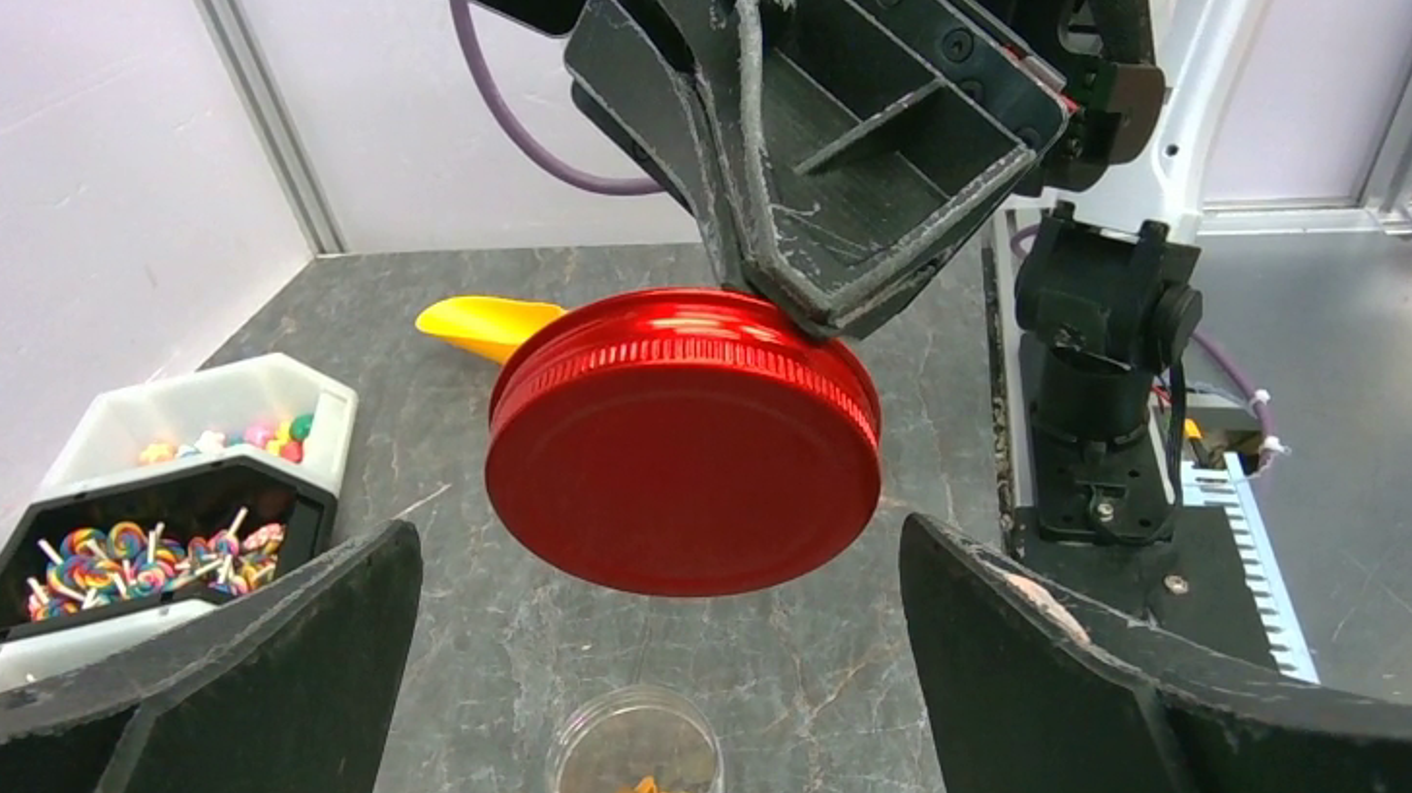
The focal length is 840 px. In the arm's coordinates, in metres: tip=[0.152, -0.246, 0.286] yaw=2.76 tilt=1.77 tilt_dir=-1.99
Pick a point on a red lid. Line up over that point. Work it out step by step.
Red lid: at (685, 468)
Spot straight below the gripper: (655, 537)
Gap right in the image ~ 0.010 m
Gap up in the image ~ -0.011 m (as if seen from straight overhead; perspective puts the point's pixel above the landing spot)
Image right, in the arm's axes = (cos(yaw), sin(yaw)) = (cos(2.76), sin(2.76)) = (-0.928, 0.372)
Image up, in the arm's axes = (-sin(yaw), cos(yaw)) = (-0.372, -0.928)
Move = gap right * image right + gap up * image up = 0.010 * (-0.928, 0.372) + (-0.011) * (-0.372, -0.928) = (-0.005, 0.014) m
Goal = tip + move = (0.152, -0.246) + (-0.005, 0.014) = (0.147, -0.232) m
Length of the move = sqrt((-0.005)**2 + 0.014**2) = 0.015 m
Already lined up (within 0.02 m)? 0.015 < 0.02, so yes
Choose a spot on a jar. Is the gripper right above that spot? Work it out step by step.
Jar: at (633, 735)
Spot straight below the gripper: (655, 537)
Gap right in the image ~ -0.047 m
Gap up in the image ~ 0.077 m (as if seen from straight overhead; perspective puts the point's pixel below the landing spot)
Image right, in the arm's axes = (cos(yaw), sin(yaw)) = (cos(2.76), sin(2.76)) = (-0.928, 0.372)
Image up, in the arm's axes = (-sin(yaw), cos(yaw)) = (-0.372, -0.928)
Move = gap right * image right + gap up * image up = -0.047 * (-0.928, 0.372) + 0.077 * (-0.372, -0.928) = (0.015, -0.089) m
Goal = tip + move = (0.152, -0.246) + (0.015, -0.089) = (0.167, -0.335) m
Length of the move = sqrt(0.015**2 + (-0.089)**2) = 0.090 m
Lined up (within 0.02 m)? 0.090 >= 0.02, so no
